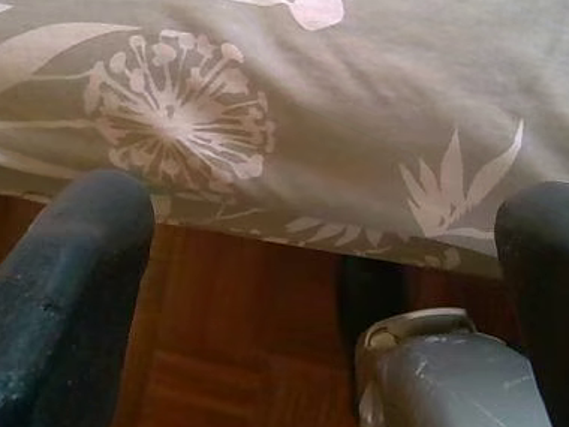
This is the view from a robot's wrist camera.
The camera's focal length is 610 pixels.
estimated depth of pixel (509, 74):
23 centimeters
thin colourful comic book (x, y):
can't see any thin colourful comic book
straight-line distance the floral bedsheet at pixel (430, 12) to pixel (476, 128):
5 centimeters
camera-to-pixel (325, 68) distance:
24 centimeters
